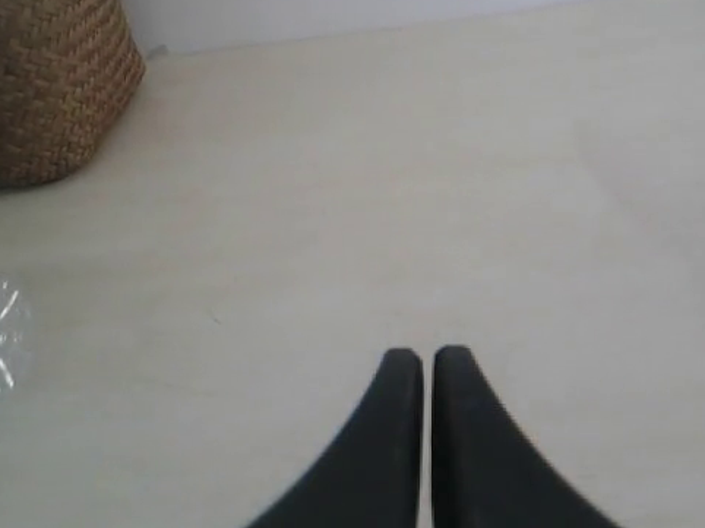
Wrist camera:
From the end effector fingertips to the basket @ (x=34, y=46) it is 42.6 centimetres.
